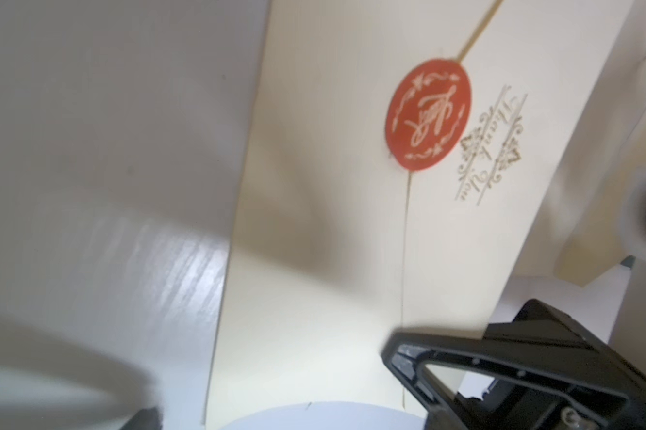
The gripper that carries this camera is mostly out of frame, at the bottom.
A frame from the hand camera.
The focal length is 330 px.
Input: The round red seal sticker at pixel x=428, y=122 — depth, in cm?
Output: 10 cm.
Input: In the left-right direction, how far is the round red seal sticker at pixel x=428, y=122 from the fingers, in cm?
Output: 4 cm to the right.
